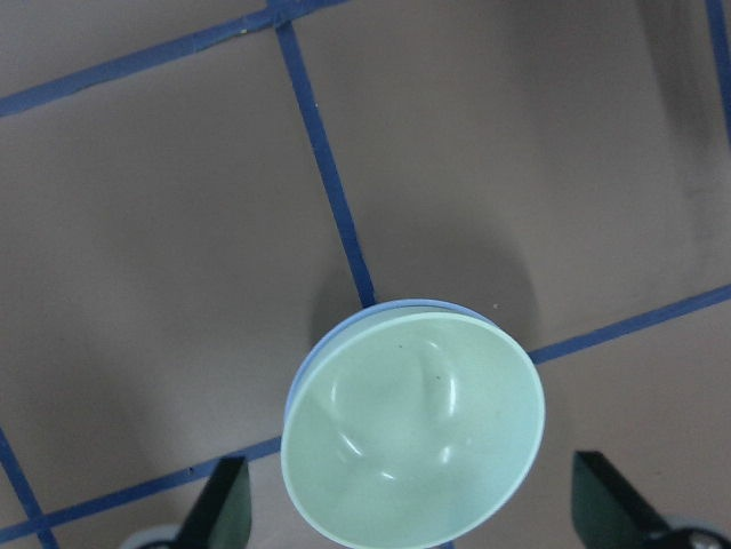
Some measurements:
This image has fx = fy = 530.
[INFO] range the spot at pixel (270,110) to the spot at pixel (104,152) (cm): 9.6
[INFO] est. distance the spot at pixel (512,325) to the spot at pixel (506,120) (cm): 12.6
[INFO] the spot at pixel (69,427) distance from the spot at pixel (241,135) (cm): 20.8
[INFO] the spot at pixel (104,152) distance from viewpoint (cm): 29.9
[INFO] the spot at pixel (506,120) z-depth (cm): 31.3
